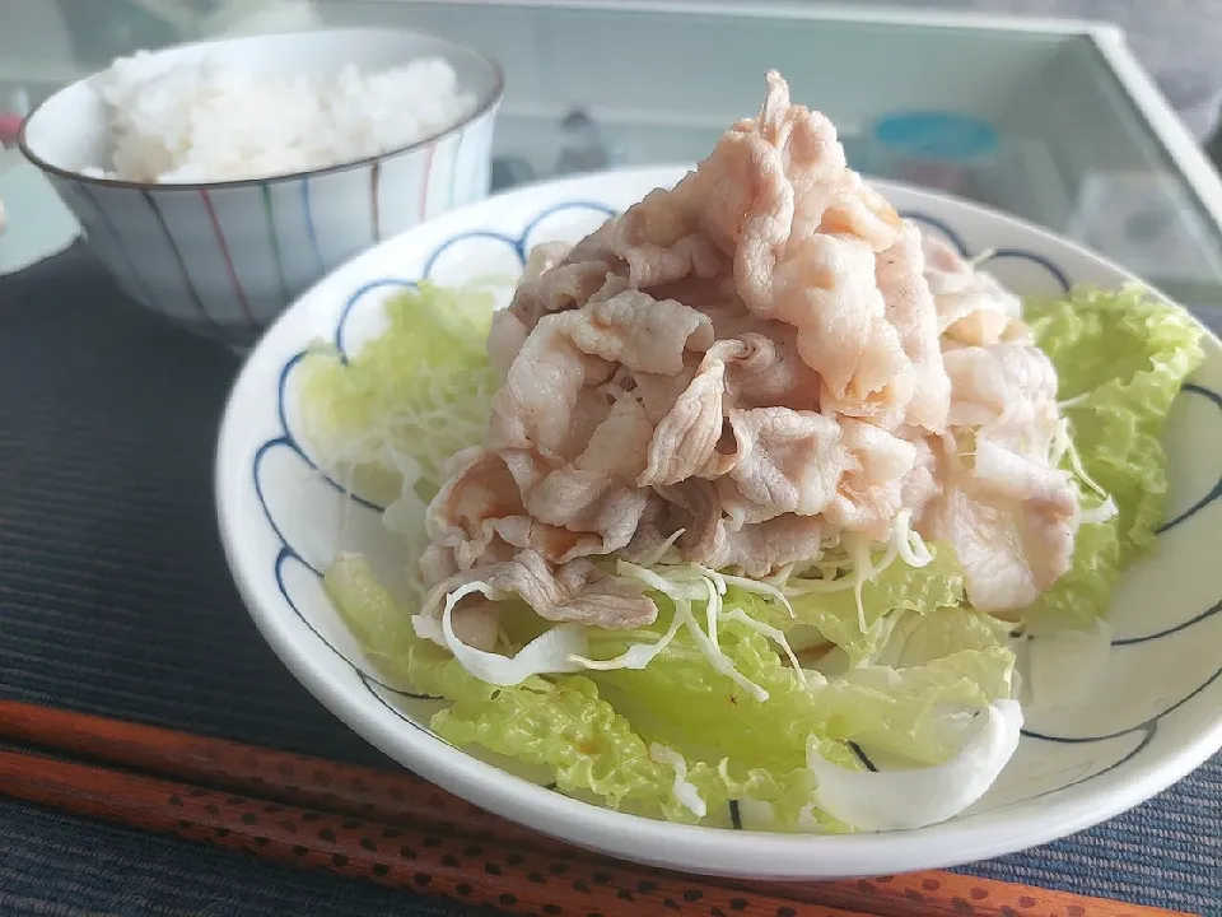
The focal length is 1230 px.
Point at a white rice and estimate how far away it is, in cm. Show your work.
Pixel: (266, 117)
Endpoints: (113, 125), (472, 106)
Size in pixels = √((472 - 113)² + (125 - 106)²) = 360 px
Actual size ≈ 9.2 cm
Depth = focal length × actual size / size in pixels = 1230 × 9.2 / 360 = 31.4 cm
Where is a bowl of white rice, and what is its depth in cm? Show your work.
Pixel: (264, 163)
Endpoints: (65, 201), (493, 113)
Size in pixels = √((493 - 65)² + (201 - 113)²) = 437 px
Actual size ≈ 10.9 cm
Depth = focal length × actual size / size in pixels = 1230 × 10.9 / 437 = 30.7 cm
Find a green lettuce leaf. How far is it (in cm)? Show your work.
Pixel: (518, 708)
Endpoints: (323, 582), (709, 808)
Size in pixels = √((709 - 323)² + (808 - 582)²) = 447 px
Actual size ≈ 7.5 cm
Depth = focal length × actual size / size in pixels = 1230 × 7.5 / 447 = 20.6 cm
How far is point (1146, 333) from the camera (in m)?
0.257
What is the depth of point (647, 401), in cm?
22.1
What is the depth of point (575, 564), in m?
0.224
